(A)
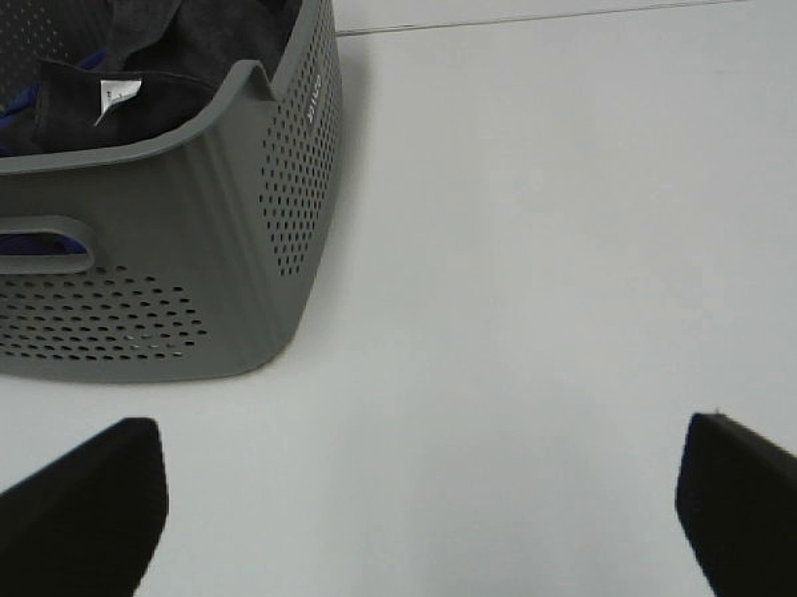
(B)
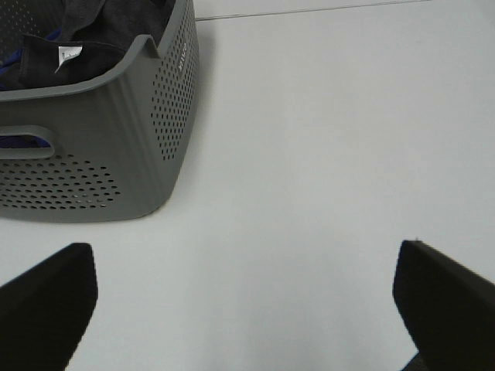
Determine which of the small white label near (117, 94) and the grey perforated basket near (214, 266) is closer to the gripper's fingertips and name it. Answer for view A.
The grey perforated basket.
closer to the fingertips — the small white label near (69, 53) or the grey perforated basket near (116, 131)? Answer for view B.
The grey perforated basket.
